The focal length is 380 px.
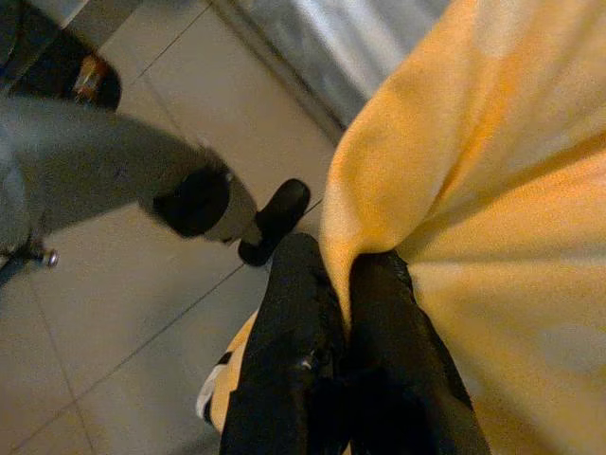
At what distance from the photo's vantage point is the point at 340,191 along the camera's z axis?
0.222 feet

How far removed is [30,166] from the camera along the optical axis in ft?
0.800

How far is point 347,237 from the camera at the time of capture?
68mm

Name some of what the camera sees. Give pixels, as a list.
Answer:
- tiled floor (142, 285)

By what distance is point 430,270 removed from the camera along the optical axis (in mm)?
83

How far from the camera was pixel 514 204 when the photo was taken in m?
0.077

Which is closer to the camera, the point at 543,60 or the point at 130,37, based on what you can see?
the point at 543,60

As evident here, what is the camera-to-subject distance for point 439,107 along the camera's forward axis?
68mm

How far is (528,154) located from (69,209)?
11.93 inches

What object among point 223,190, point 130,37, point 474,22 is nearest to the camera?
point 474,22

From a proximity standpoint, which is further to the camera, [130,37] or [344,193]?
[130,37]

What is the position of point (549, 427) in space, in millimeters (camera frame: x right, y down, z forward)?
(47, 38, 73)

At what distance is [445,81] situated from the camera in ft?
0.220

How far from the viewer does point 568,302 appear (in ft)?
0.235

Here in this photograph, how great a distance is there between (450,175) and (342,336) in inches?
1.53

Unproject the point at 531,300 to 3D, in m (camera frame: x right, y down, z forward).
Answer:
(0.045, 0.014, 0.074)
